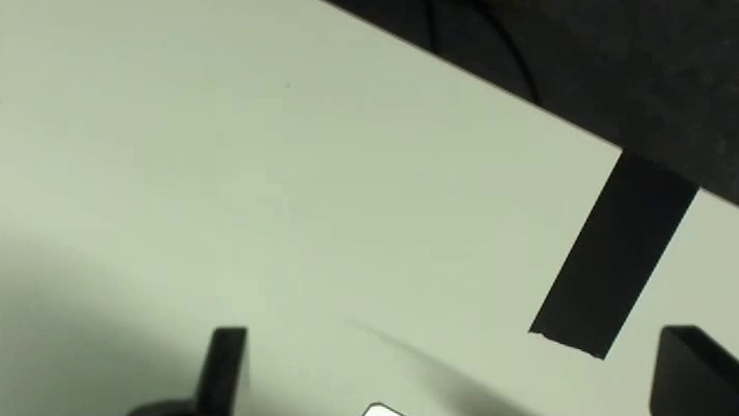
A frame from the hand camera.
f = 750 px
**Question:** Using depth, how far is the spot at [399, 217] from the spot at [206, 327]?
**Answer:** 129 millimeters

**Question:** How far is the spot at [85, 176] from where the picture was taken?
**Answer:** 404 millimeters

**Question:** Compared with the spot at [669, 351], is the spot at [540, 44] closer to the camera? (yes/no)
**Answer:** no

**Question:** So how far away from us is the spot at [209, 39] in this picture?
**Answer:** 393 millimeters

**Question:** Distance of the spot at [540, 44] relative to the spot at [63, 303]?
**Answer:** 978 millimeters

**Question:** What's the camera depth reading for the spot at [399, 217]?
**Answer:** 426 millimeters

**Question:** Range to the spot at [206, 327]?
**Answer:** 431 millimeters

